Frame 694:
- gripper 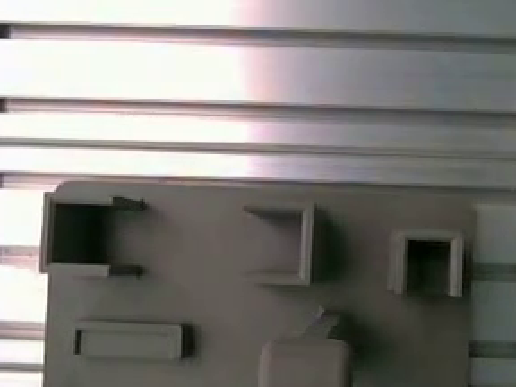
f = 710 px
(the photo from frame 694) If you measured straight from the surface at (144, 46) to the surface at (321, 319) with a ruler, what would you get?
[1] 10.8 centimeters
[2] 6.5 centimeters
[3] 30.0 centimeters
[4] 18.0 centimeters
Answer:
[4] 18.0 centimeters
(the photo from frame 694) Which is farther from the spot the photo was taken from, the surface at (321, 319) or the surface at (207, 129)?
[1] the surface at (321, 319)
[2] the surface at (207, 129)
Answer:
[2] the surface at (207, 129)
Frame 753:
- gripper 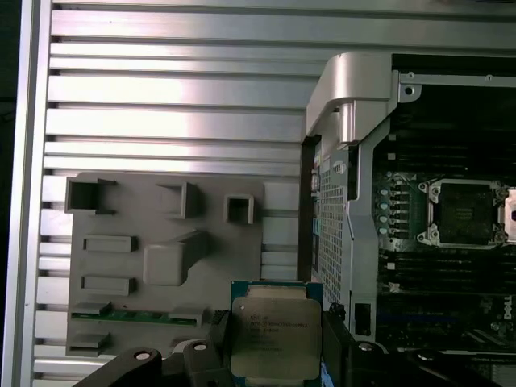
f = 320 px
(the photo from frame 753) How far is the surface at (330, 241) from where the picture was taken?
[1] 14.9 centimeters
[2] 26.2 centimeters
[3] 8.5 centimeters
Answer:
[2] 26.2 centimeters
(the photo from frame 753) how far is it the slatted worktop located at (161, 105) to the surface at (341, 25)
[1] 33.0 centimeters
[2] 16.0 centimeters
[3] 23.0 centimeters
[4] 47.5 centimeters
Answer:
[3] 23.0 centimeters
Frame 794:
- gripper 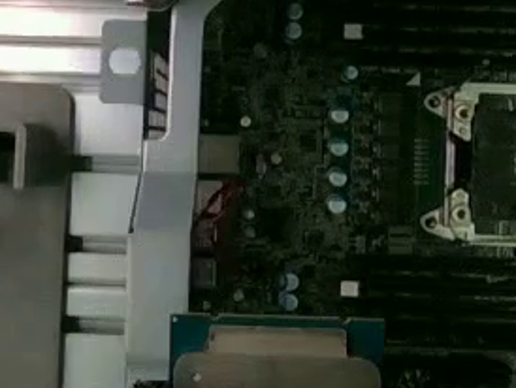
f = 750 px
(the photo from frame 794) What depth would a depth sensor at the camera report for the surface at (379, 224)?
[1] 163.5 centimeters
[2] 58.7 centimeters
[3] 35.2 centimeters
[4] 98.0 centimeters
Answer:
[3] 35.2 centimeters
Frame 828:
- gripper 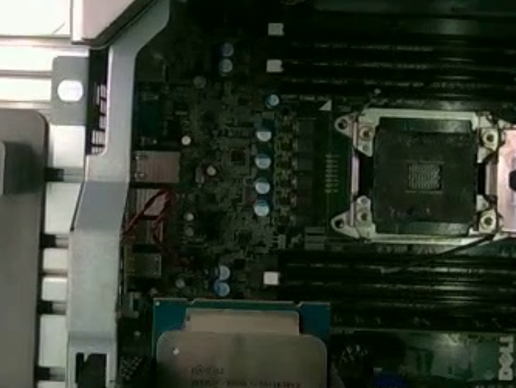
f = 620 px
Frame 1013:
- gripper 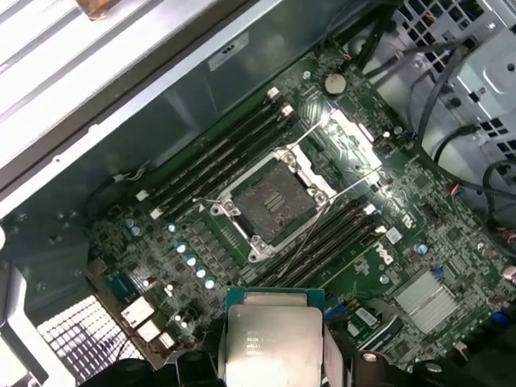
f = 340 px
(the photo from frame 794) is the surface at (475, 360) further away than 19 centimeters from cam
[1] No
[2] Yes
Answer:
[2] Yes
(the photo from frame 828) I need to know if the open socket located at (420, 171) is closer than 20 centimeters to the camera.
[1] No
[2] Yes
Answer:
[1] No
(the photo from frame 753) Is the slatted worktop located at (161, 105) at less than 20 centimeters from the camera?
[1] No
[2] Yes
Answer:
[1] No
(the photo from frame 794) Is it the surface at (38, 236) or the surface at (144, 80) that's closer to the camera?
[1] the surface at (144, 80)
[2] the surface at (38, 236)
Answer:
[1] the surface at (144, 80)
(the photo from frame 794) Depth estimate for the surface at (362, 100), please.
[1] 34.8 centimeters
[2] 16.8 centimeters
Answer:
[1] 34.8 centimeters
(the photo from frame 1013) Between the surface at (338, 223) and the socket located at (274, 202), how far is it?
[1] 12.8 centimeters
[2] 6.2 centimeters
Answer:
[2] 6.2 centimeters
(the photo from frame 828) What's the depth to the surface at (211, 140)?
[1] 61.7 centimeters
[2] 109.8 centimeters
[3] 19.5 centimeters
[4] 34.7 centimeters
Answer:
[4] 34.7 centimeters
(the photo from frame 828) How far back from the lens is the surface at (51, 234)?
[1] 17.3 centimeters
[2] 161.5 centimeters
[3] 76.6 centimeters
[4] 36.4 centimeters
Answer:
[4] 36.4 centimeters
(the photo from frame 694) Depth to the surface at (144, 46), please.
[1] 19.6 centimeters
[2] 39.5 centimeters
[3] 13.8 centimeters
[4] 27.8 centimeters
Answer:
[2] 39.5 centimeters
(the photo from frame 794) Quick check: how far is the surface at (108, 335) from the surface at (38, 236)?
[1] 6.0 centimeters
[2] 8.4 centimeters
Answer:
[1] 6.0 centimeters
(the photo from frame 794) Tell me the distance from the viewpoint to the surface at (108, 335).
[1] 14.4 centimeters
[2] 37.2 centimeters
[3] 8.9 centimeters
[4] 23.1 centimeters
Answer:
[2] 37.2 centimeters
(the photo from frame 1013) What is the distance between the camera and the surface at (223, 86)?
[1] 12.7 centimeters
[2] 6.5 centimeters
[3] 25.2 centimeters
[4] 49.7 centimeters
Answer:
[3] 25.2 centimeters
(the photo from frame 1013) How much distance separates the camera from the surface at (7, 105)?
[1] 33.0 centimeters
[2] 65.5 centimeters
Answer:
[1] 33.0 centimeters
